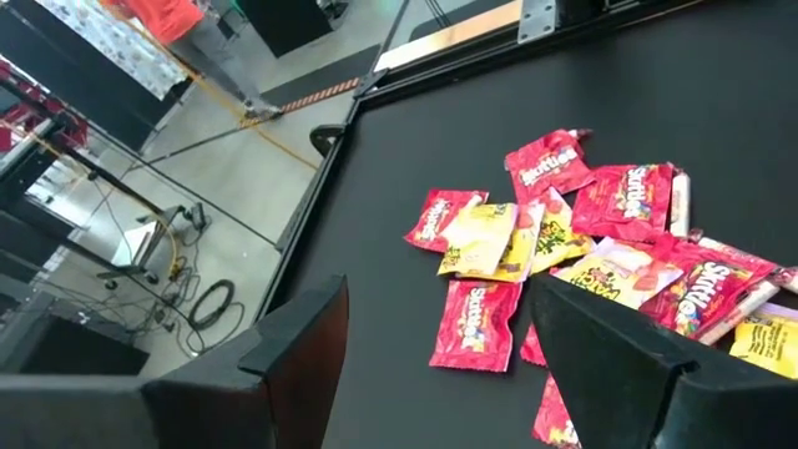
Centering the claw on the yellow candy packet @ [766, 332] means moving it 212 millimetres right and 87 millimetres down.
